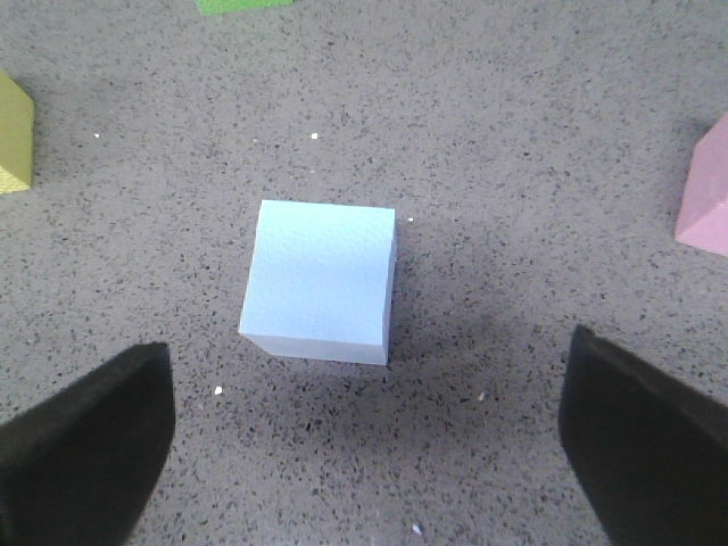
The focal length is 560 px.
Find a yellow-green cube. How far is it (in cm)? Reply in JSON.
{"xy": [13, 135], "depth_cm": 32.2}
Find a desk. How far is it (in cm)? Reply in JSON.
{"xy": [512, 137], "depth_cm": 32.2}
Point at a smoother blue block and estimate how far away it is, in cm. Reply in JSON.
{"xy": [321, 281], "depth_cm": 23.4}
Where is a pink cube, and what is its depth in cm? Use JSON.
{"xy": [705, 199], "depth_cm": 26.7}
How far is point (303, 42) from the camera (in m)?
0.36
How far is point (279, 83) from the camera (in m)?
0.35
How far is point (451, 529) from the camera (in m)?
0.25
